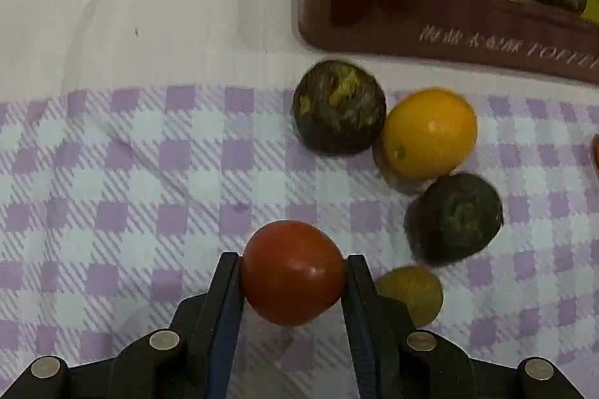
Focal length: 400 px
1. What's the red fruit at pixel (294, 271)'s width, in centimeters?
2.9 centimetres
